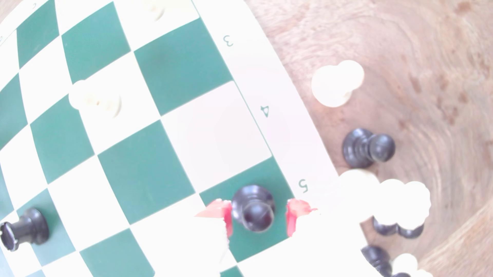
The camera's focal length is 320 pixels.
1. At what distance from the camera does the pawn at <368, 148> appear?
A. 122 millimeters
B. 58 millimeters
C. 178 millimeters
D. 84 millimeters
A
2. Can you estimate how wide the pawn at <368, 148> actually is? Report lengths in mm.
16 millimeters.
